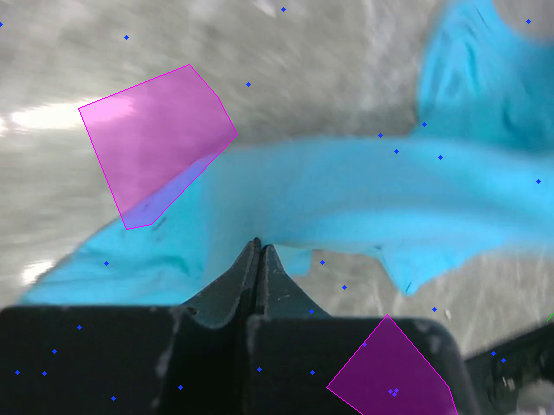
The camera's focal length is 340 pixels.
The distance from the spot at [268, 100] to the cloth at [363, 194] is 11.7 cm.
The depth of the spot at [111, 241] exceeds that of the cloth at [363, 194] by 3.9 cm.
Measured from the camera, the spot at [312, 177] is 22.9 cm away.
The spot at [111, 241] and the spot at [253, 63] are 17.7 cm apart.
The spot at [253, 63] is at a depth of 26.7 cm.
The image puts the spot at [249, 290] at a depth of 9.3 cm.
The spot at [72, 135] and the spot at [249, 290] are 21.2 cm apart.
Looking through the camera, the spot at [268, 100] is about 27.7 cm away.
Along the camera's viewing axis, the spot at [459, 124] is 34.0 cm out.
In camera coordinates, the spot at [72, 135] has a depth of 23.7 cm.
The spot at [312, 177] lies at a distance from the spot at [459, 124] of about 20.7 cm.
